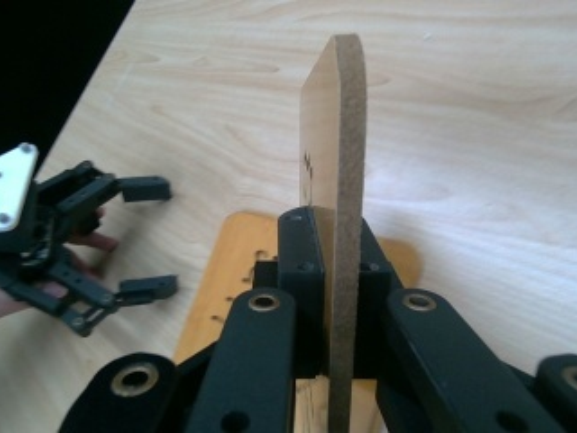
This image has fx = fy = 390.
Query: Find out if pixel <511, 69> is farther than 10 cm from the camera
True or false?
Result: True.
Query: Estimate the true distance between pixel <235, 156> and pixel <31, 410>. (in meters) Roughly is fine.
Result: Roughly 0.28 m.
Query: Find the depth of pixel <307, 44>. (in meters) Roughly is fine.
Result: Roughly 0.31 m.
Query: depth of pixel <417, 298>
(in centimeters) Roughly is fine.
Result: Roughly 8 cm.
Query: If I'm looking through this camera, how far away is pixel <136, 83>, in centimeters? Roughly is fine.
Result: Roughly 43 cm.
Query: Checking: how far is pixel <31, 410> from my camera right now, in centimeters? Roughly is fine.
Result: Roughly 34 cm.
